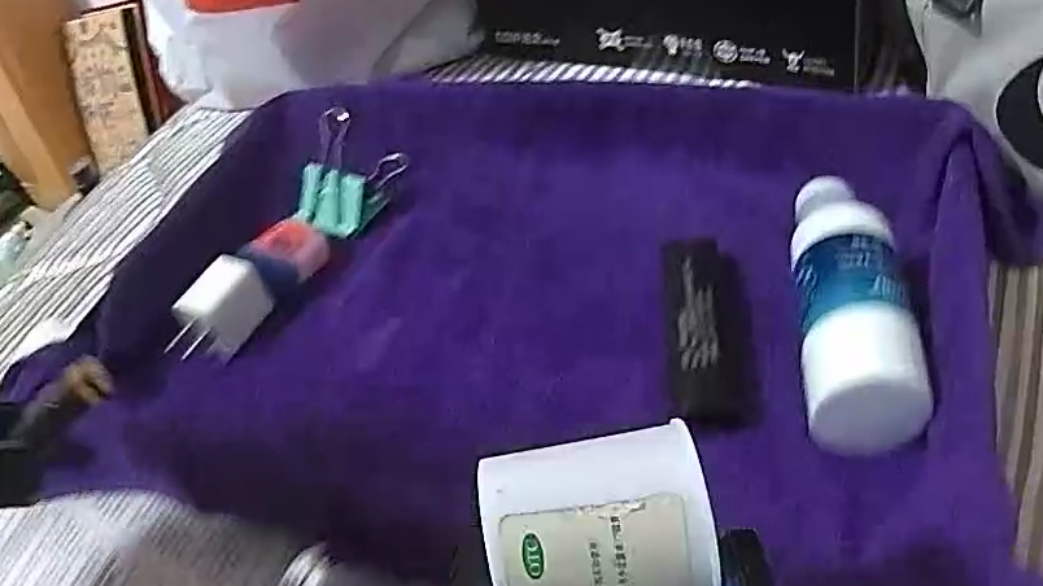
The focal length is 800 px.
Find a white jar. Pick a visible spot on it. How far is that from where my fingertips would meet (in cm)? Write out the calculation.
Where the fingertips would meet: at (619, 569), depth ≈ 12.9 cm
White jar: at (596, 537), depth ≈ 10.5 cm
Ahead = object depth - fingertip depth = 10.5 - 12.9 = -2.4 cm
Right of the fingertips ≈ -0.3 cm
Down from the fingertips ≈ -1.1 cm
Distance = sqrt(ahead^2 + right^2 + down^2) = sqrt((-2.4)^2 + (-0.3)^2 + (-1.1)^2) = 2.7 cm
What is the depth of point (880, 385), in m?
0.20
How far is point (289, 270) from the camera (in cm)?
30.5
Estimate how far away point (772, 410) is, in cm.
24.3
